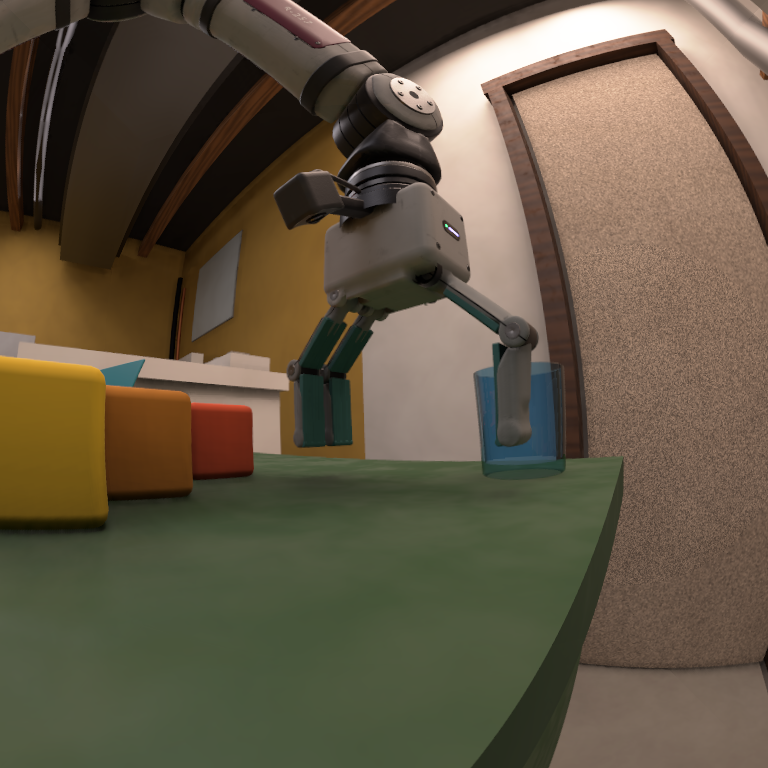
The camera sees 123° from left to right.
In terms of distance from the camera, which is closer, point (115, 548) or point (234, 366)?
point (115, 548)

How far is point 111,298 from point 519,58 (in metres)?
4.017

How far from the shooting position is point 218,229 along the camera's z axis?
2966 mm

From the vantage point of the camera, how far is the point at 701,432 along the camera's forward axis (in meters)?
0.689

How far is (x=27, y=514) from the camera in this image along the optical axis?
61mm

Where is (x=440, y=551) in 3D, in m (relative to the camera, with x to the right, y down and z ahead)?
(0.015, 0.043, 0.084)

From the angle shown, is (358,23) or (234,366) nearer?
(234,366)

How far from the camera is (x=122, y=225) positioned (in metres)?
2.159

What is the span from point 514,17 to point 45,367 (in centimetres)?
235.2

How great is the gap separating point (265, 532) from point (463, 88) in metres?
1.960

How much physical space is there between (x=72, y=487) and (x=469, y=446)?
1.207m

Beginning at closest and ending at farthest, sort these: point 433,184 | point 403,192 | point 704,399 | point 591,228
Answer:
1. point 403,192
2. point 433,184
3. point 704,399
4. point 591,228

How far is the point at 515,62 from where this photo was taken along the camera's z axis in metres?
1.112

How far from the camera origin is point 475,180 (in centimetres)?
124.9

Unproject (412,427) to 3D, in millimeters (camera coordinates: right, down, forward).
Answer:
(110, 167, 1364)

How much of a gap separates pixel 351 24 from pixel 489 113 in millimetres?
878

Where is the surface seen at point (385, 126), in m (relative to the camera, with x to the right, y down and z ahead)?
(0.001, -0.169, 0.192)

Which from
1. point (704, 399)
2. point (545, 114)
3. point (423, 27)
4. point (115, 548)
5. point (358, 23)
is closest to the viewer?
point (115, 548)

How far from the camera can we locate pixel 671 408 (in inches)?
29.70

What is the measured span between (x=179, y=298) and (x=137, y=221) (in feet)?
3.355

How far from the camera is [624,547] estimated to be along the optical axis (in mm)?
791

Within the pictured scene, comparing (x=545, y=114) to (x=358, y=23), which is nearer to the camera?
(x=545, y=114)

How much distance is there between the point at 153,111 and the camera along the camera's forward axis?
1218 mm
